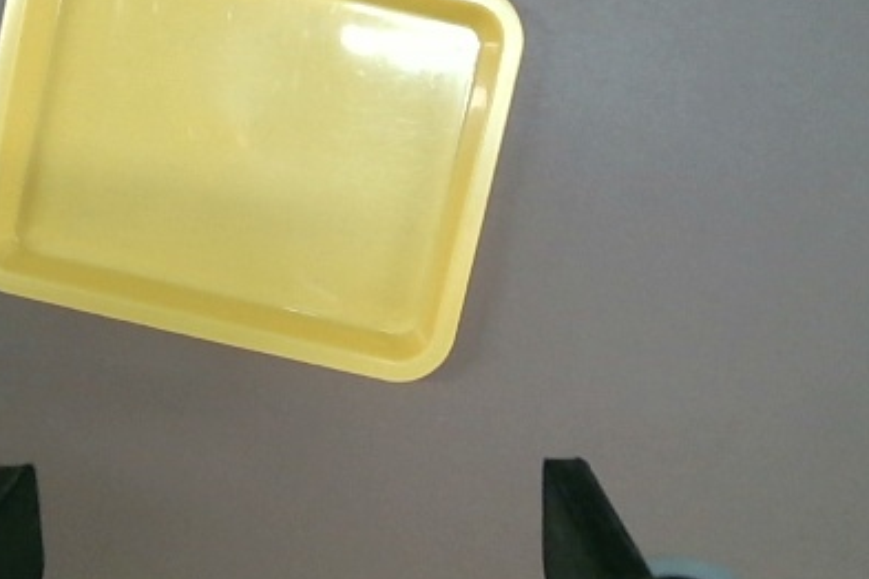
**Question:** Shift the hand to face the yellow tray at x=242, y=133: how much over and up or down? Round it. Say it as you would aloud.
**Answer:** six centimetres to the left, then three centimetres up

